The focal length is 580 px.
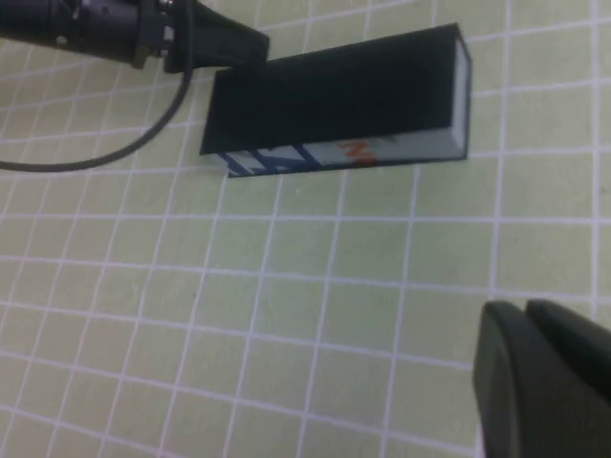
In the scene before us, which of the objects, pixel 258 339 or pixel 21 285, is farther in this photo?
pixel 21 285

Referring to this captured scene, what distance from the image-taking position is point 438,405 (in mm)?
310

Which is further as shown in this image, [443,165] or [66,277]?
[66,277]

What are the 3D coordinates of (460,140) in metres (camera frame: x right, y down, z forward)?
(0.092, -0.059, 0.342)

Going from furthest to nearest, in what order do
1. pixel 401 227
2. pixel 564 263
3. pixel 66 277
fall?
1. pixel 66 277
2. pixel 401 227
3. pixel 564 263

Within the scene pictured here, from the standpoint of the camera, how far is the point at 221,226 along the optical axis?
42.3cm

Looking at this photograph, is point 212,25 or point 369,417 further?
point 212,25

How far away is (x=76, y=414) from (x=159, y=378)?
3.11 inches

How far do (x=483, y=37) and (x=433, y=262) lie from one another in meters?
0.151

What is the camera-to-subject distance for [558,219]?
31.4 cm

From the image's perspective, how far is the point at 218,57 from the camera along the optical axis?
393mm

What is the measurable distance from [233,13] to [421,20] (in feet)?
0.568

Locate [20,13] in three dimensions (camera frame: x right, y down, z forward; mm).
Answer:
(-165, -133, 340)

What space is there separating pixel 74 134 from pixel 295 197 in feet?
0.918

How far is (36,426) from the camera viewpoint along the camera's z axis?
1.462 feet

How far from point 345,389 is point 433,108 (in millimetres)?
169

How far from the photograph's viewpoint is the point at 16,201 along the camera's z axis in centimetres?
56.1

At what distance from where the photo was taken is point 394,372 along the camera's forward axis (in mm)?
327

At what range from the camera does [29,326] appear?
0.490 m

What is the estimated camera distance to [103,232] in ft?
1.599

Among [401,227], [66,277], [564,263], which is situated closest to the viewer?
[564,263]

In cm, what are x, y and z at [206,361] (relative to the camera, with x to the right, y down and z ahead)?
(-6.5, 8.1, 39.0)

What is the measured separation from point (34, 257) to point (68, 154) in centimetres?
10.5
